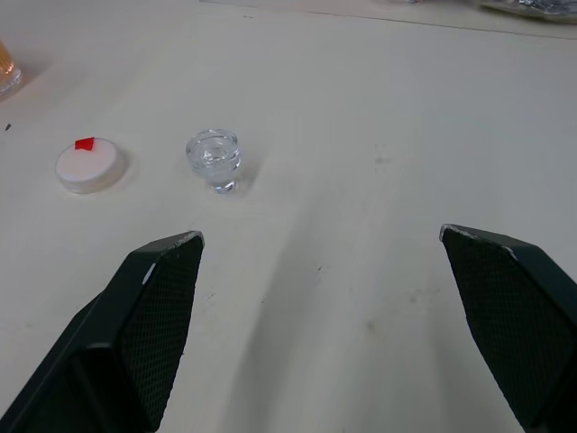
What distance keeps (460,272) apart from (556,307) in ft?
0.108

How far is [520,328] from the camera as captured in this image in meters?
0.068

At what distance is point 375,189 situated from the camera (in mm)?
199

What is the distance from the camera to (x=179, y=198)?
0.204 meters

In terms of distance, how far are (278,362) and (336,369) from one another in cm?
2.4

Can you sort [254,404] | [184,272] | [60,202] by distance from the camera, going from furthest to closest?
[60,202]
[254,404]
[184,272]

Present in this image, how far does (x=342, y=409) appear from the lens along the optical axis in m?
0.133

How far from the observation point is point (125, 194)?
207mm

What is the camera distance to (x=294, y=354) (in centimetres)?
14.7

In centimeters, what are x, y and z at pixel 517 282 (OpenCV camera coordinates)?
(4.5, 1.3, 6.9)

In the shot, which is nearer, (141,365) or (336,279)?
(141,365)

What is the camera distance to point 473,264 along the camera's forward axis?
0.279ft

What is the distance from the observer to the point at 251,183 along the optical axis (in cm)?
20.6

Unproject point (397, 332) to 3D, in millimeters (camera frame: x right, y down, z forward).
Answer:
(46, 49, 148)

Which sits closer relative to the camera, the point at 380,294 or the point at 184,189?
the point at 380,294

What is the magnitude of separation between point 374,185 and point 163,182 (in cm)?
12.4

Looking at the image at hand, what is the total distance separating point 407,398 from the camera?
130 mm

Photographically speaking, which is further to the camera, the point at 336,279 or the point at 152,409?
the point at 336,279

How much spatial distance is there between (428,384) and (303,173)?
125 mm

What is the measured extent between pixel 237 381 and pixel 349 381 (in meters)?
0.044

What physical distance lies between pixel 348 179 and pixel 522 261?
0.458 ft

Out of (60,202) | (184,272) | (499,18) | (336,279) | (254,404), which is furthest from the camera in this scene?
(499,18)

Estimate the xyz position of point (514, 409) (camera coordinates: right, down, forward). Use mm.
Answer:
(47, 40, 71)
